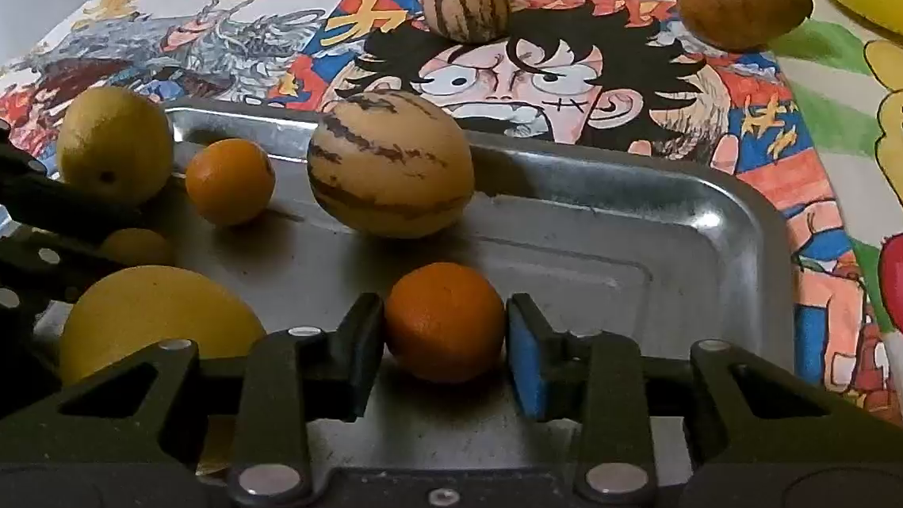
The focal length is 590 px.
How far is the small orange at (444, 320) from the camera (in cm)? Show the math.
True size ≈ 3.0 cm
Edges: (444, 262), (444, 384)
Apparent size = 384 - 262 = 122 px
Depth = focal length * true size / apparent size = 590 * 3.0 / 122 = 14.5 cm
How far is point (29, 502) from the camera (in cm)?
4.2
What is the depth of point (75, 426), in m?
0.06
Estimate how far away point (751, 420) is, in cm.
6.2
